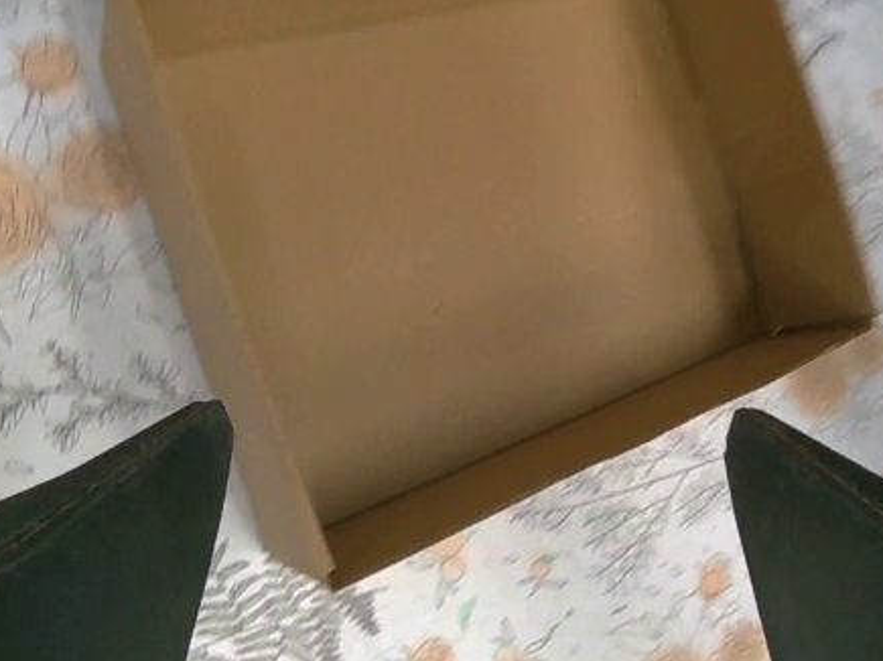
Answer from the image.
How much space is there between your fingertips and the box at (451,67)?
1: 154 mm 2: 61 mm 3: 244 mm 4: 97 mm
3
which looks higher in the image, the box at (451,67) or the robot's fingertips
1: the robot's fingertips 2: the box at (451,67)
2
